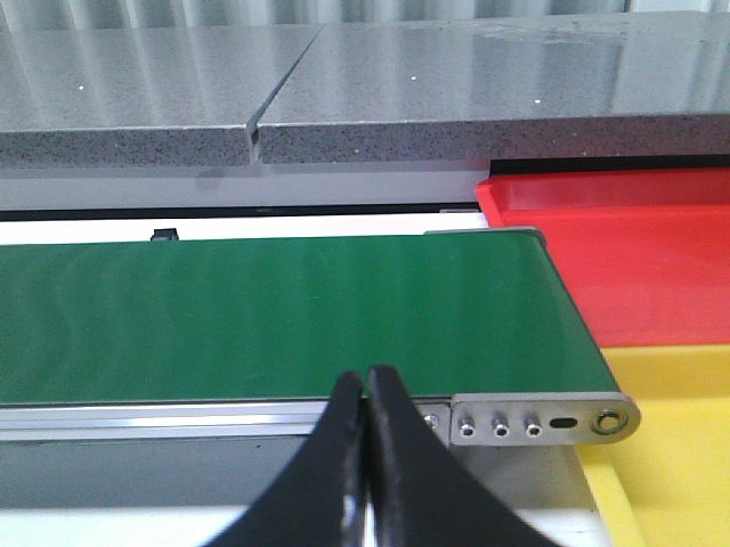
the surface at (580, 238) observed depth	502 mm.
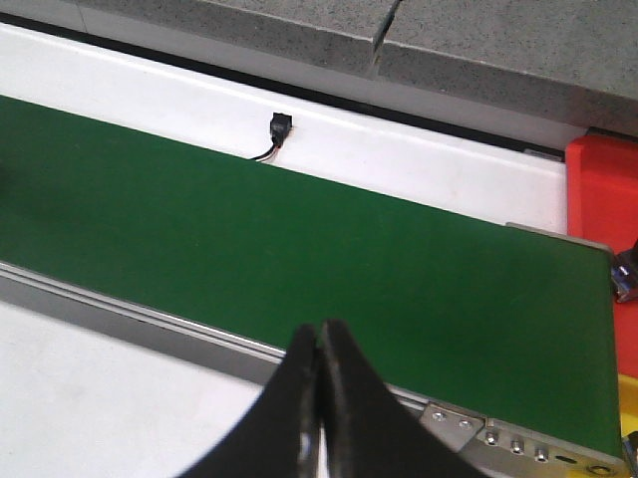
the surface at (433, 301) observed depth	331 mm.
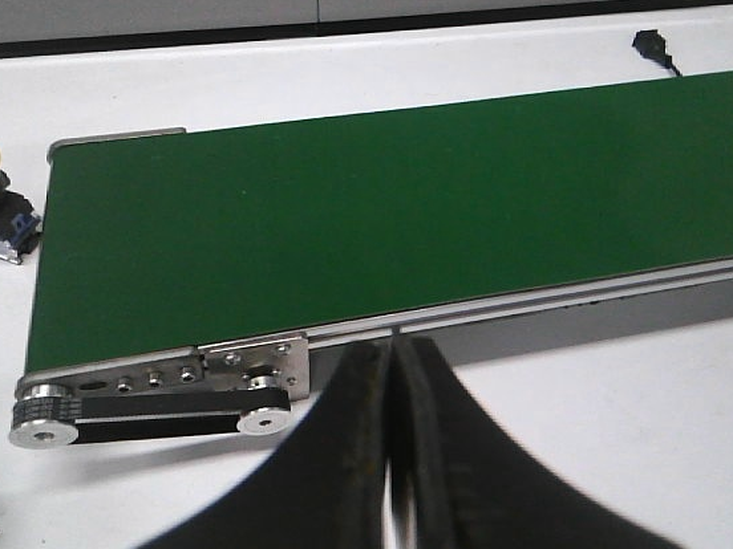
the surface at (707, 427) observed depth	370 mm.
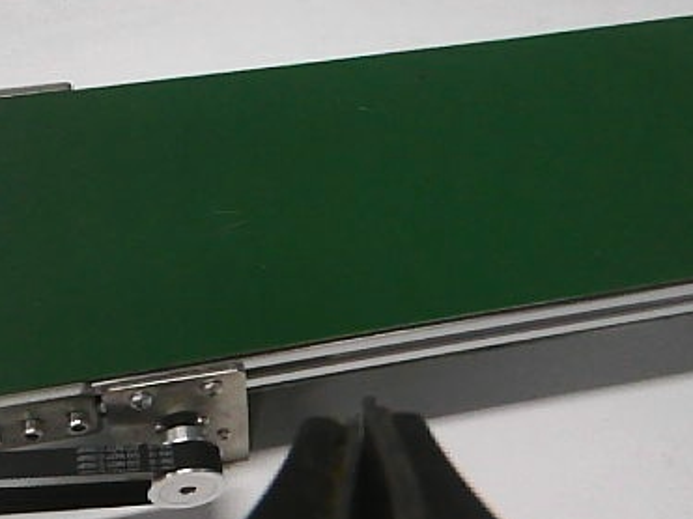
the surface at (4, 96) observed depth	400 mm.
